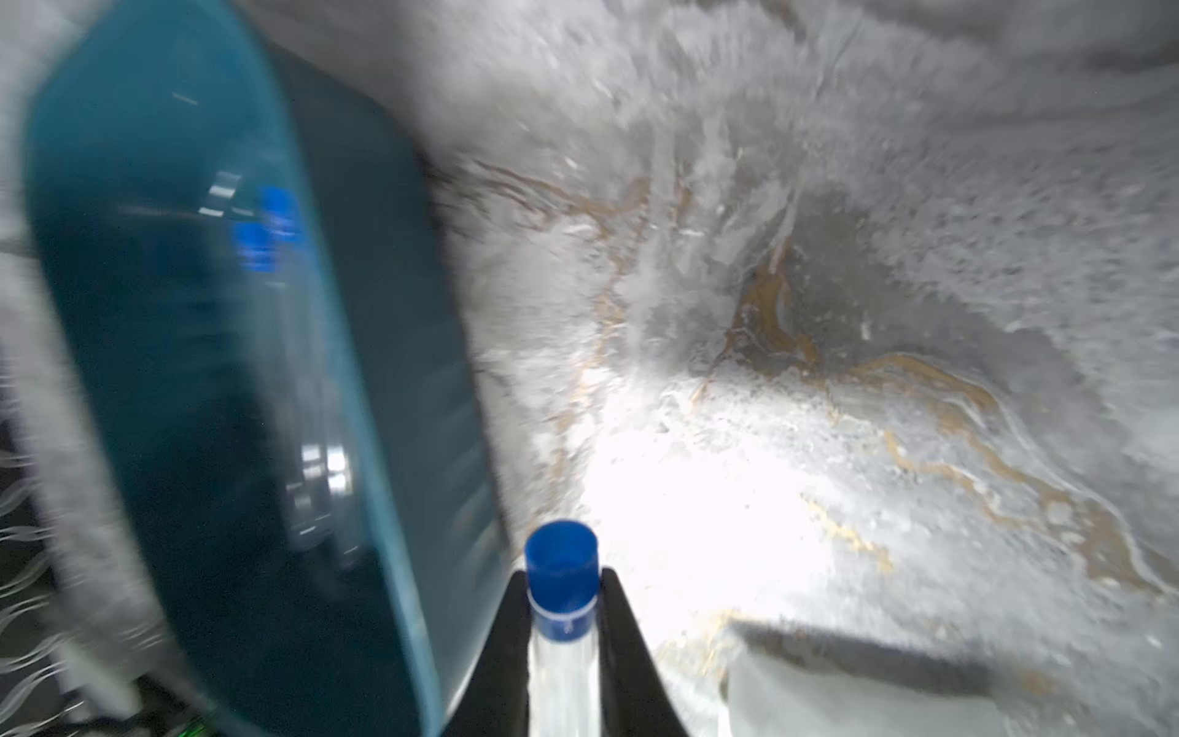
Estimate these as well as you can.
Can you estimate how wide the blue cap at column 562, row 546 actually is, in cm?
1.4 centimetres

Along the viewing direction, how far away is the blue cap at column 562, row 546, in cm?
8.3 centimetres

